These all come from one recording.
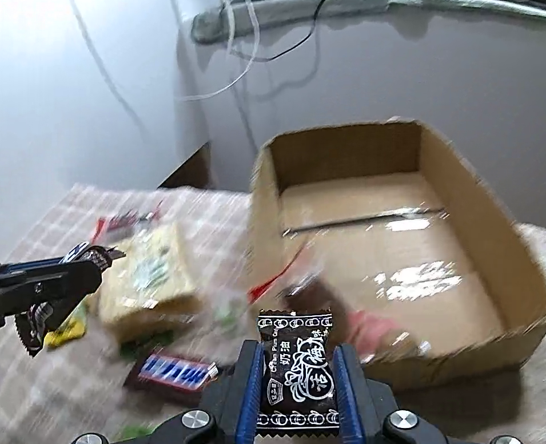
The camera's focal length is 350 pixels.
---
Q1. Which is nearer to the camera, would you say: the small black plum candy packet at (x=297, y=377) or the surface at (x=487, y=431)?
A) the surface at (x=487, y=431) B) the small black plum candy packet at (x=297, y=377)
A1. B)

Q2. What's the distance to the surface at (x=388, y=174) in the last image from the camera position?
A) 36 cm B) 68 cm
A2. A)

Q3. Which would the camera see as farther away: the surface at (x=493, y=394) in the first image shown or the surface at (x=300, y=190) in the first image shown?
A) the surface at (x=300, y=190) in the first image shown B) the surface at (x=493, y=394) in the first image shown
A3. A)

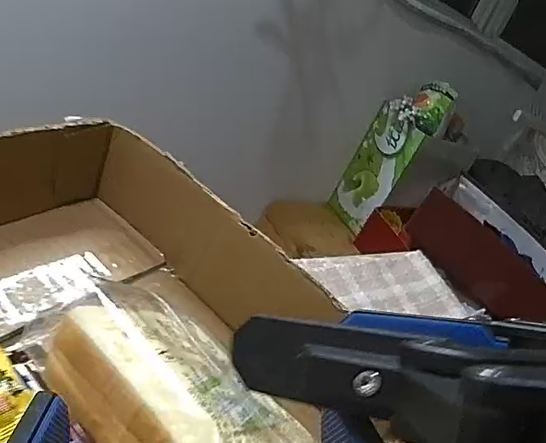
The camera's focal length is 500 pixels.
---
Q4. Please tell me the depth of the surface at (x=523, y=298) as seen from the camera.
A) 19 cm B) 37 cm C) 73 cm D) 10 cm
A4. C)

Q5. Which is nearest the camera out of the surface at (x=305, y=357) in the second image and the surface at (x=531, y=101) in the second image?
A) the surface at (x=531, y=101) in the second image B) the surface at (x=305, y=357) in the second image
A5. B)

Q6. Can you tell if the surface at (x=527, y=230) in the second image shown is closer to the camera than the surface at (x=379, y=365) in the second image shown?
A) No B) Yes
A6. A)

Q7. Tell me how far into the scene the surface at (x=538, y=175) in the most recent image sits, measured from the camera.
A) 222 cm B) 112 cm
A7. B)

